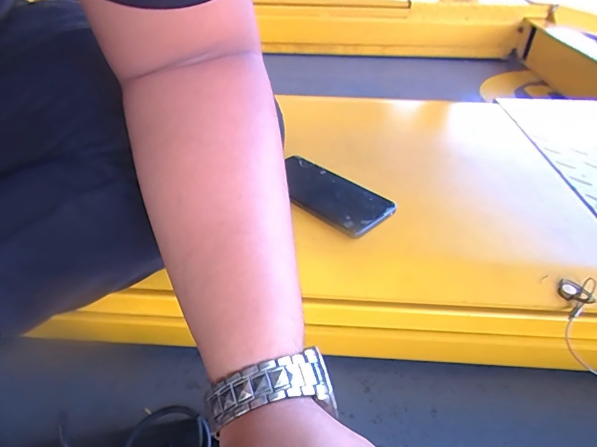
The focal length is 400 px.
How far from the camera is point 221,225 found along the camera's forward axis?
0.221 meters

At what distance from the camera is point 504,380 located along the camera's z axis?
498mm

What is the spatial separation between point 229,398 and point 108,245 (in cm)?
17.6

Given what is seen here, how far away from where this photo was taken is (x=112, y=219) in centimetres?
29.8

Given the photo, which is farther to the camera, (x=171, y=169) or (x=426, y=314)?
(x=426, y=314)

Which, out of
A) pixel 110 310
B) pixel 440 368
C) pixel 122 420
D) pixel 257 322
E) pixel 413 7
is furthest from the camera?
pixel 413 7

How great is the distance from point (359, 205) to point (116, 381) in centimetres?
36.6

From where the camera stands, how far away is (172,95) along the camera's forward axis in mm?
247

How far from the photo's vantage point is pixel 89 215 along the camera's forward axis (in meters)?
0.297

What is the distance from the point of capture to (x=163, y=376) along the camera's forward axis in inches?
19.80

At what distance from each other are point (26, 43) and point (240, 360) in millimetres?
332

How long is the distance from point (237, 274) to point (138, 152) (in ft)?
0.389

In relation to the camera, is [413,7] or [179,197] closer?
[179,197]

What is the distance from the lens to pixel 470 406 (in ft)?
1.564

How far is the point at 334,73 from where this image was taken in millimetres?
1675

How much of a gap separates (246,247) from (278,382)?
0.070 m

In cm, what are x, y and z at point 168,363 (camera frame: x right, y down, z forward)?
(-16.6, 18.0, 52.0)

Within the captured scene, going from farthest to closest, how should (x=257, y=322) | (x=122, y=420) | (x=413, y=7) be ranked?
(x=413, y=7)
(x=122, y=420)
(x=257, y=322)

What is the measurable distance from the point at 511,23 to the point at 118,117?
1874mm

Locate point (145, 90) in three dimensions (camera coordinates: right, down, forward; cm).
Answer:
(-9.8, -8.6, 26.0)

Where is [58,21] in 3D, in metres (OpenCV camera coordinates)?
(-0.217, -0.183, 0.366)

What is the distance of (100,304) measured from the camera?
0.402 metres

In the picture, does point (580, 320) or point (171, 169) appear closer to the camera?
point (171, 169)
